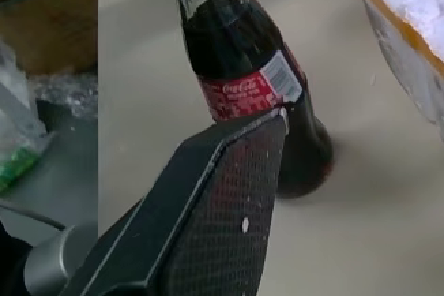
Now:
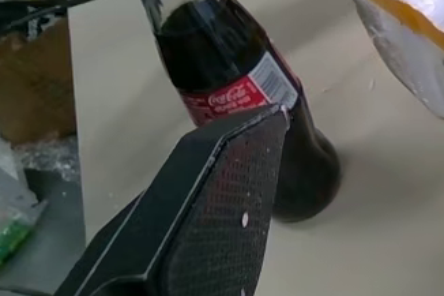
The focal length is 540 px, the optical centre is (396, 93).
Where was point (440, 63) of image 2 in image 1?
[432, 78]
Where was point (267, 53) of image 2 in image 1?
[279, 52]
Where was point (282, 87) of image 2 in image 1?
[289, 83]
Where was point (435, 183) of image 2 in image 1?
[416, 182]
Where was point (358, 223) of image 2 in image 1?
[343, 208]
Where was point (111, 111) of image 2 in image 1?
[130, 70]
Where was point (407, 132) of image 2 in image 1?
[398, 131]
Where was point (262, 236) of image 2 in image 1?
on the gripper
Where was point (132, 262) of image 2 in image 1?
on the gripper
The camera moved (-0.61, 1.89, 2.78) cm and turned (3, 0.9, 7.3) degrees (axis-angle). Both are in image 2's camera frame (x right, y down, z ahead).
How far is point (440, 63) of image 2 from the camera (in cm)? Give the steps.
Match in image 1: (432, 78)
Lens distortion: small
Without the rotation = (432, 78) rotated by (-3, -0.9, -7.3) degrees = (423, 102)
Disparity in y = 102 − 63 = 39 px
Pixels from centre = 102 − 93 = 9 px
Depth = (focal length × move down − pixels from centre × move ahead) ÷ disparity = (540 × 1.89 − 9 × 2.78) ÷ 39 = (1020.6 − 25.02) ÷ 39 = 995.58 ÷ 39 = 25.5 cm
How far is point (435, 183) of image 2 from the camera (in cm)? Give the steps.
Match in image 1: (416, 182)
Lens distortion: small
Without the rotation = (416, 182) rotated by (-3, -0.9, -7.3) degrees = (421, 208)
Disparity in y = 208 − 183 = 25 px
Pixels from centre = 208 − 93 = 115 px
Depth = (focal length × move down − pixels from centre × move ahead) ÷ disparity = (540 × 1.89 − 115 × 2.78) ÷ 25 = (1020.6 − 319.7) ÷ 25 = 700.9 ÷ 25 = 28.0 cm
